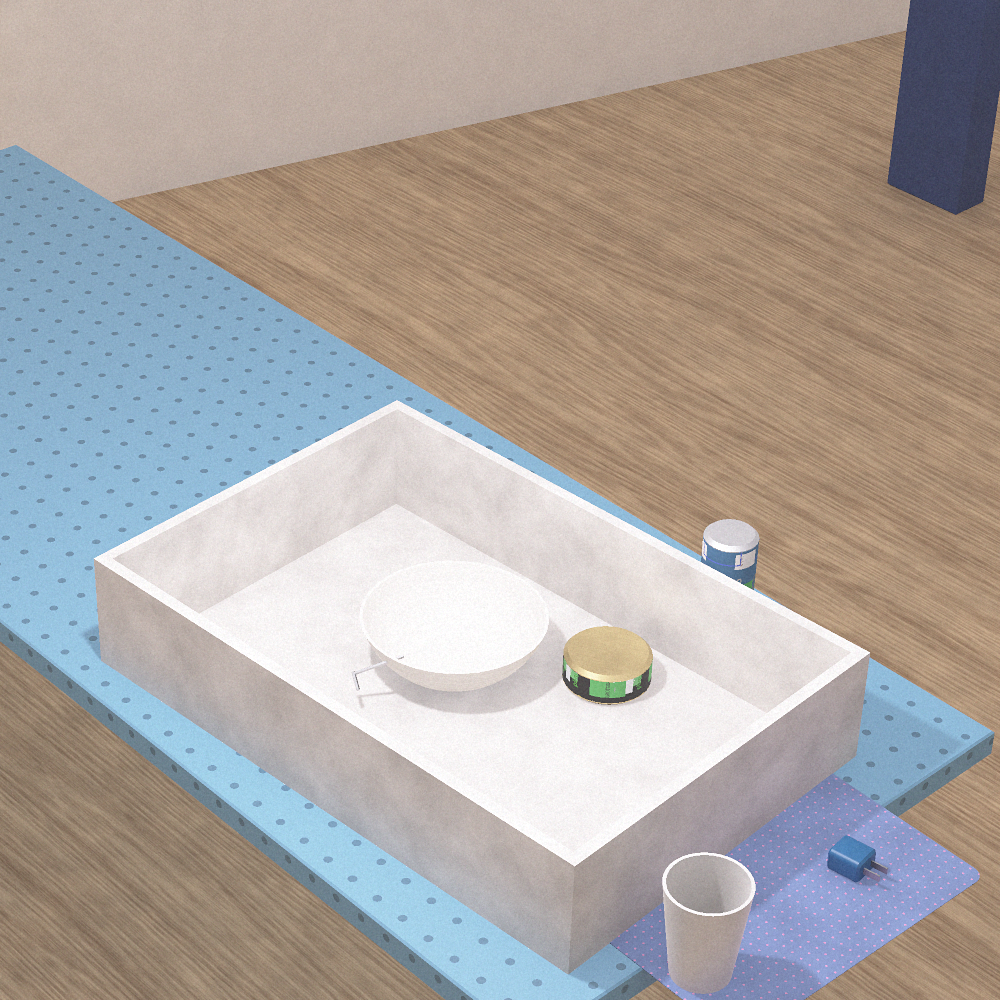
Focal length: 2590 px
**Question:** Say whether point 96,417 sits closer to the lens than point 709,691 does.
**Answer:** nope

**Question:** depth of the cup @ 705,919
Use metres.
**Answer:** 2.07 meters

**Question:** Find the depth of point 37,4. Use metres.
**Answer:** 4.28 meters

**Question:** i need the depth for the can @ 607,665
Use metres.
**Answer:** 2.43 meters

**Question:** distance from the plug @ 854,860 to the can @ 607,665? Use metres.
**Answer:** 0.32 meters

